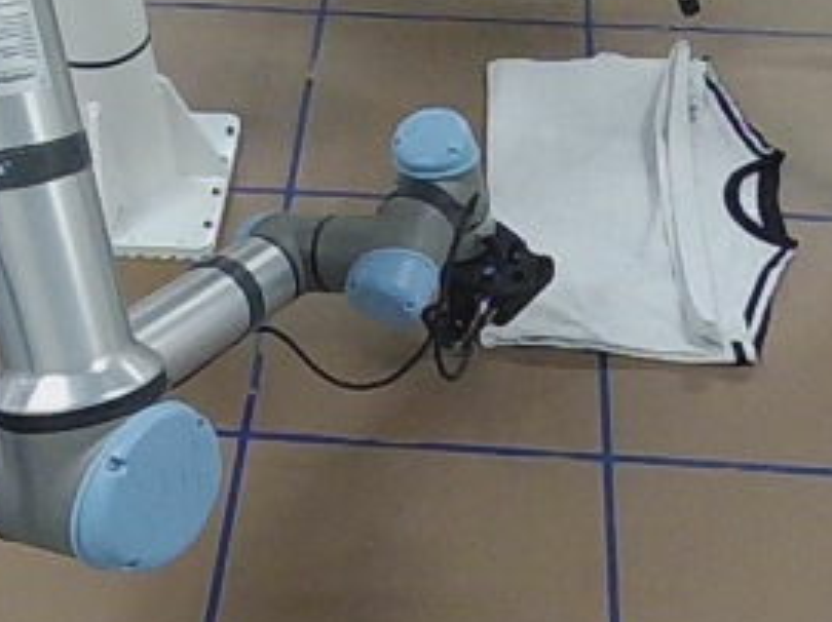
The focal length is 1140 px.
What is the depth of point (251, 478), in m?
1.222
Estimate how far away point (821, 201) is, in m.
1.483
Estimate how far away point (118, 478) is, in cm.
70.8
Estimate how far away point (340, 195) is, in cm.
148.1
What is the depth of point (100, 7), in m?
1.223
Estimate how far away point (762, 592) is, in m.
1.148
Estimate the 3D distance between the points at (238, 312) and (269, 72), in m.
0.766
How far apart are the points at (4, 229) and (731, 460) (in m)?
0.834
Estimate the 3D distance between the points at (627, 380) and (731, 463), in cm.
15.6
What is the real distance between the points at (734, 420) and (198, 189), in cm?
72.5
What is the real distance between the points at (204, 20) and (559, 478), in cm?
96.0
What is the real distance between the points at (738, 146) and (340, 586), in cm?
85.7
